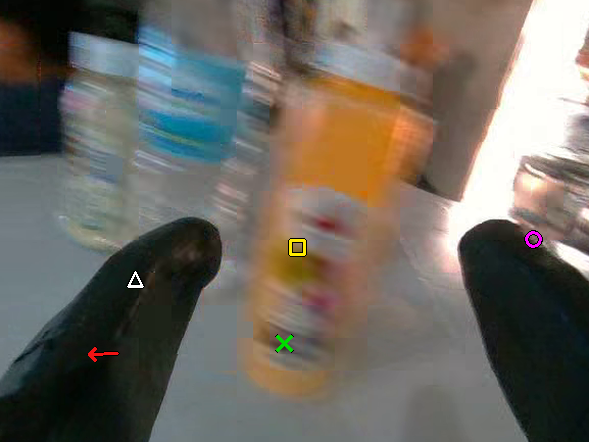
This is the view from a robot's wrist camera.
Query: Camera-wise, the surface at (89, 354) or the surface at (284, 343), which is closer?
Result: the surface at (89, 354)
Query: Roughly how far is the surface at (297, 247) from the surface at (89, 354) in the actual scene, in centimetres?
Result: 11.8 cm
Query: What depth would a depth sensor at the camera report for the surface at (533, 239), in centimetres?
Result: 8.5 cm
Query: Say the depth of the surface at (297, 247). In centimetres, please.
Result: 17.1 cm
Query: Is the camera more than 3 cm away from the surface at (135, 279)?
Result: yes
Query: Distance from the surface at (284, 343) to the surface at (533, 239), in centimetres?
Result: 12.6 cm
